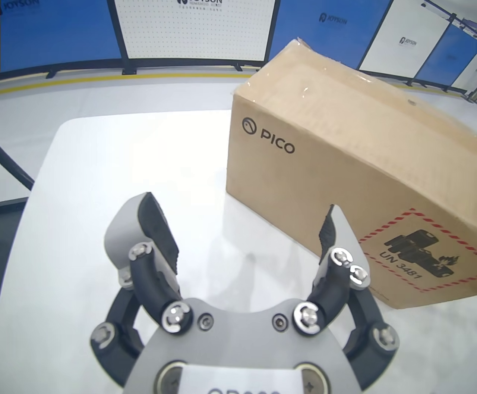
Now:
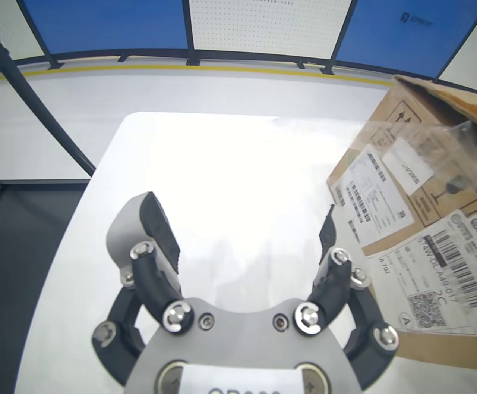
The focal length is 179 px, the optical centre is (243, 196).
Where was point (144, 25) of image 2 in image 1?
[70, 38]
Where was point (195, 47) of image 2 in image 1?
[129, 56]
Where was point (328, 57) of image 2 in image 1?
[262, 59]
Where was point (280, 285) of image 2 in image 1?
[218, 234]
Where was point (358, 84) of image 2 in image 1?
hidden
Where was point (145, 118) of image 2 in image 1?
[80, 122]
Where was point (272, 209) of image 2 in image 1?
[208, 181]
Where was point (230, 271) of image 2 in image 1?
[176, 232]
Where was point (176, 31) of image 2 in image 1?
[106, 41]
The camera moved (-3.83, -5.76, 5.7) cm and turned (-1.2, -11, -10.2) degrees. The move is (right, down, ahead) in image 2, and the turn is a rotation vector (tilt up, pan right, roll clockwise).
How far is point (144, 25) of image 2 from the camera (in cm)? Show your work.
Same point in image 1: (70, 38)
Lens distortion: too large to triangulate
Depth ~ 152.0 cm
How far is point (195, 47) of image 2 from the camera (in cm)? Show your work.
Same point in image 1: (129, 56)
Lens distortion: too large to triangulate
Depth ~ 172.1 cm
